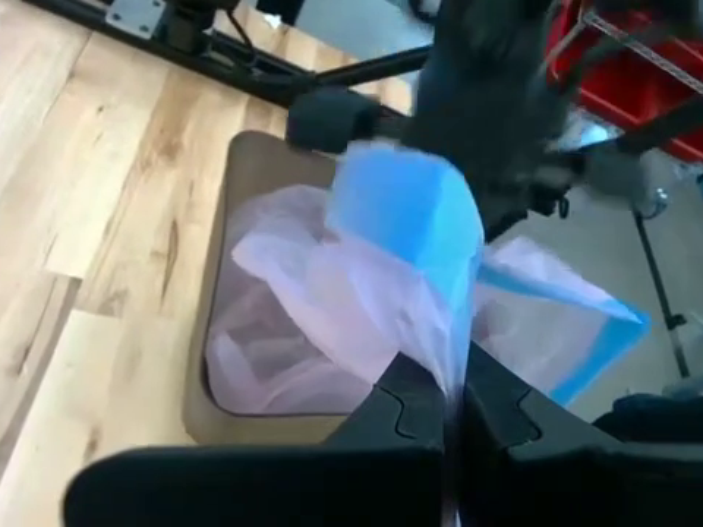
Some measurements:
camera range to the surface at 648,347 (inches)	83.3
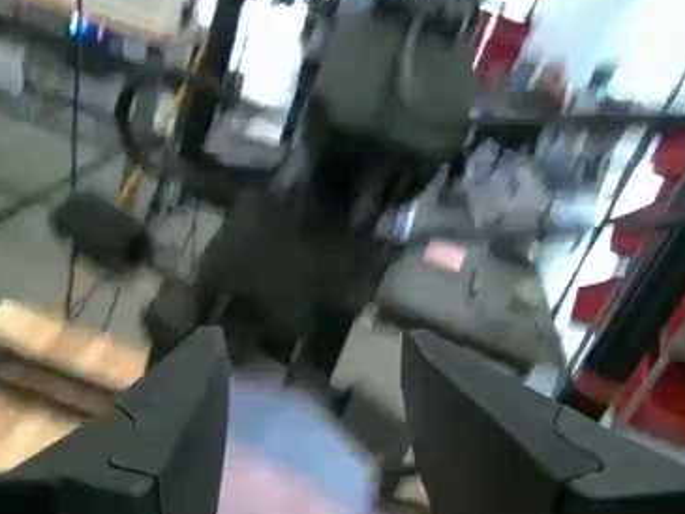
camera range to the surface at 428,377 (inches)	3.7
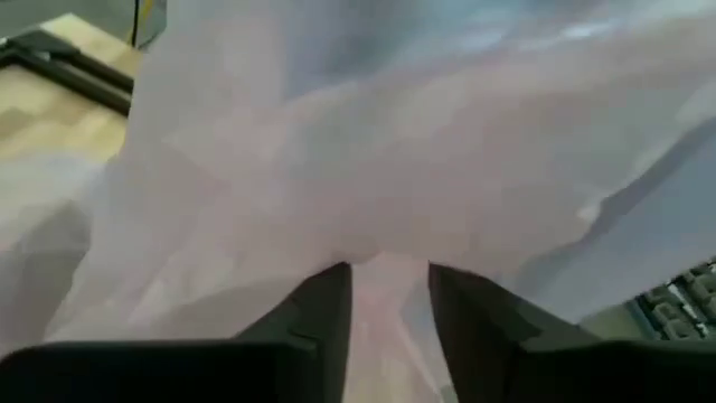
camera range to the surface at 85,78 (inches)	22.0
